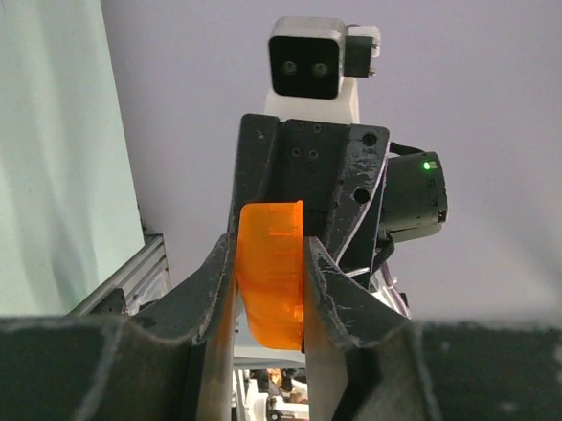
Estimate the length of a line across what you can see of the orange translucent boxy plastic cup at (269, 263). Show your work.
Actual size ≈ 5.5 cm
Opposite edges: (269, 203), (269, 347)
Apparent size = 347 - 203 = 144 px
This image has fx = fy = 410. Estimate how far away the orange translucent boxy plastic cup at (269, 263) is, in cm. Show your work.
Depth = focal length × actual size / apparent size = 410 × 5.5 / 144 = 15.7 cm
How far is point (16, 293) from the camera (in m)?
0.46
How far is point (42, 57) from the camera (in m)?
0.54
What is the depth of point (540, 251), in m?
0.81
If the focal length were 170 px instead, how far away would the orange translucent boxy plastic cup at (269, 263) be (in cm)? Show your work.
Depth = focal length × actual size / apparent size = 170 × 5.5 / 144 = 6.5 cm
